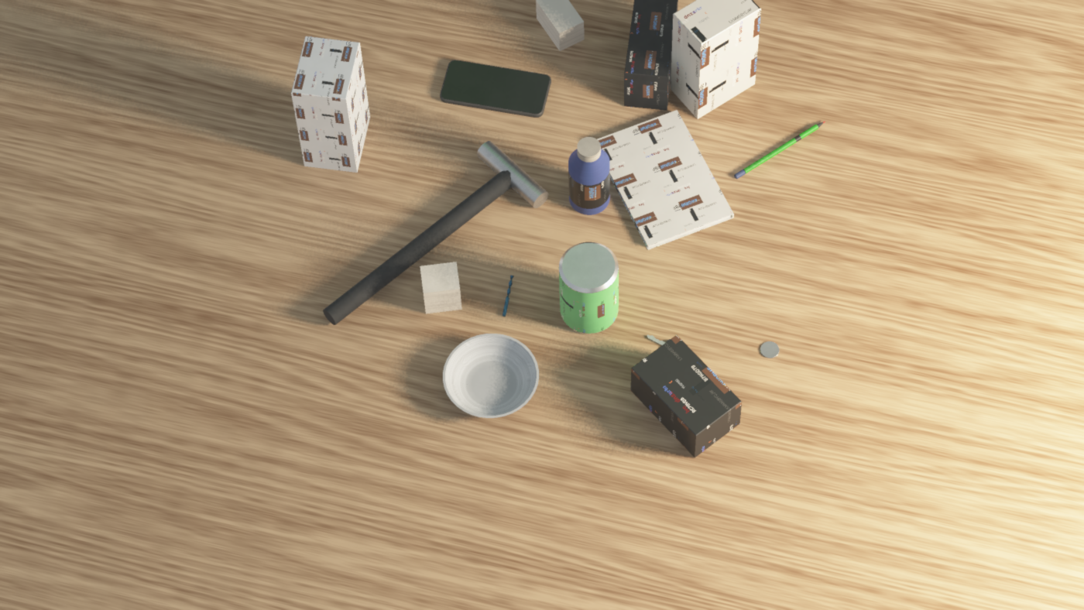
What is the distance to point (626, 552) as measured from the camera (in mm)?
3199

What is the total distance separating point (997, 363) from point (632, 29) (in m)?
0.652

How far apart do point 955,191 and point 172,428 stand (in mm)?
1055

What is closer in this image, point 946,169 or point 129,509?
point 129,509

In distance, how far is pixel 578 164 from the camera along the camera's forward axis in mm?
3364

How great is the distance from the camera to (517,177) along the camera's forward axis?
344.2 cm

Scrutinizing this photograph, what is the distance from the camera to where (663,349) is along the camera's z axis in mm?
3269

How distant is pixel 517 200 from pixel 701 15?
1.114ft

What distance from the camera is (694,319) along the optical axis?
3.359 m

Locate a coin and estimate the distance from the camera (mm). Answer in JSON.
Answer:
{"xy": [770, 350], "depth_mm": 3332}

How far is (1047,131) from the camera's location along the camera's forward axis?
349.1 centimetres

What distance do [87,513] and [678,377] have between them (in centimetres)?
74.3

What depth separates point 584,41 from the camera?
3.580 meters

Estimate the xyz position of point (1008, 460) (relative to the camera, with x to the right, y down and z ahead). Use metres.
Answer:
(0.573, 0.191, 3.250)

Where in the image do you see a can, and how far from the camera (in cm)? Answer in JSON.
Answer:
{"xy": [588, 287], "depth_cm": 325.9}

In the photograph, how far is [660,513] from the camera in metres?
3.224

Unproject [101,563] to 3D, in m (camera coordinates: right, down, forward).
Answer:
(-0.533, 0.314, 3.206)
